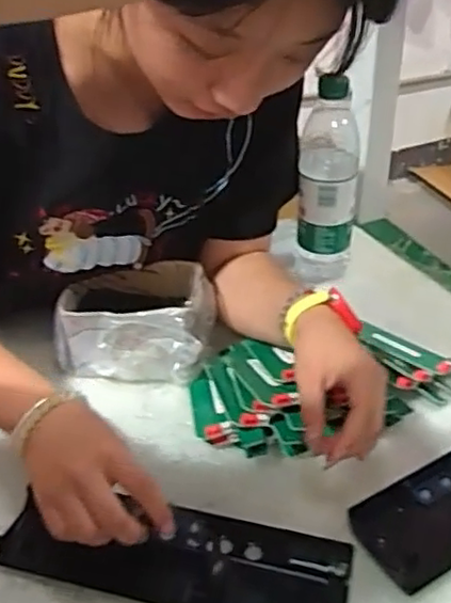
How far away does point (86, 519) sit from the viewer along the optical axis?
0.450 metres

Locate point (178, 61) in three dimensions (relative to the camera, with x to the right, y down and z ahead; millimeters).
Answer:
(-30, -152, 422)

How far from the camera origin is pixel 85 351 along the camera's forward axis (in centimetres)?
63.9

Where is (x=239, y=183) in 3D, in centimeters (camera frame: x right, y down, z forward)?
(1.3, -11.4, 64.9)

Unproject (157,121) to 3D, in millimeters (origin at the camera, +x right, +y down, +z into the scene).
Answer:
(-58, -153, 569)

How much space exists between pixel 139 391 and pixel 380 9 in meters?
0.391

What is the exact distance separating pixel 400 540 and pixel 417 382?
0.502 feet

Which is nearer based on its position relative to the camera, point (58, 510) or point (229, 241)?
point (58, 510)

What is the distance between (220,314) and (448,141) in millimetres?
2270

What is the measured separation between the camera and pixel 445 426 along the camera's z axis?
1.977 feet

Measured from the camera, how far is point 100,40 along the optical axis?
52.7cm

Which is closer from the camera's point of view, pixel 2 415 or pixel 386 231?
pixel 2 415

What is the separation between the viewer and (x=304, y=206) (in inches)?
28.88

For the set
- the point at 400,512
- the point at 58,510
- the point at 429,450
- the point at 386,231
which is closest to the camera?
the point at 58,510

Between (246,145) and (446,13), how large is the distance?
2.153 m

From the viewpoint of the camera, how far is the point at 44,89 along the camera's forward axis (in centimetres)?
53.4

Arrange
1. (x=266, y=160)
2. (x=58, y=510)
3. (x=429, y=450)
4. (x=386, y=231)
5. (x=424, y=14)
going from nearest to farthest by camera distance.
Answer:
1. (x=58, y=510)
2. (x=429, y=450)
3. (x=266, y=160)
4. (x=386, y=231)
5. (x=424, y=14)

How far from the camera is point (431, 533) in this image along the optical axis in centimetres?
50.9

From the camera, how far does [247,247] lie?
690 millimetres

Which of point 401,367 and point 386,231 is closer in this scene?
point 401,367

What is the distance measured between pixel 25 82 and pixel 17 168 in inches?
2.72

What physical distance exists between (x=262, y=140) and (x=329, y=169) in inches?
3.61

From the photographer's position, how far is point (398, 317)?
733 millimetres
